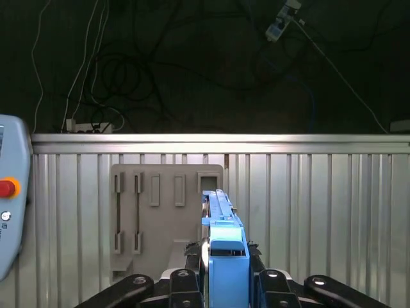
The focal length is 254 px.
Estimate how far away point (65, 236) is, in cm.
47.5
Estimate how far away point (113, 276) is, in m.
0.438
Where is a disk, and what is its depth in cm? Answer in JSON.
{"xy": [219, 208], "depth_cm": 18.9}
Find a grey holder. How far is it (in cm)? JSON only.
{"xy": [154, 219], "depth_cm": 46.9}
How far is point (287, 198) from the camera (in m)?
0.484
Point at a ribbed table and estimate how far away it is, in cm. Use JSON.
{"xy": [321, 212], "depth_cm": 48.6}
